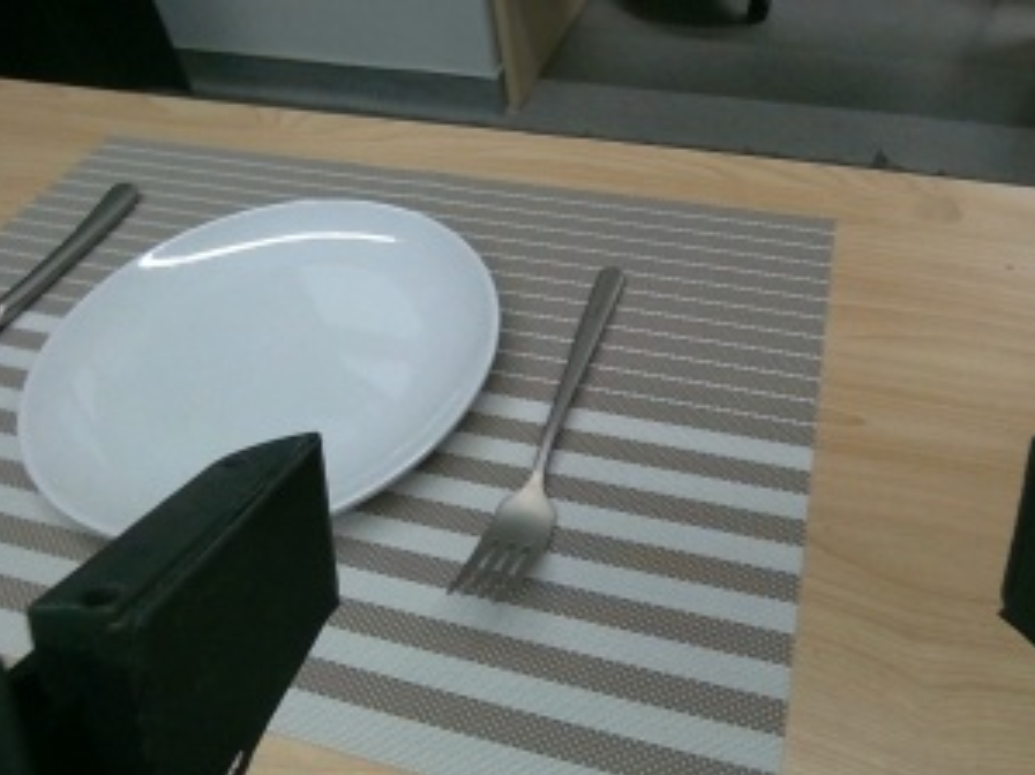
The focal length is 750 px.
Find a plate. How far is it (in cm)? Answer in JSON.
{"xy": [302, 320], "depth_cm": 35.1}
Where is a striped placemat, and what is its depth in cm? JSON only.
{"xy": [583, 700], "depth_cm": 24.1}
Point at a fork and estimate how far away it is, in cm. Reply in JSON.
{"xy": [514, 544], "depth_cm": 27.4}
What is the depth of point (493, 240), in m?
0.390
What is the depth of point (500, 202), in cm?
40.9
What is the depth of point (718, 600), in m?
0.260
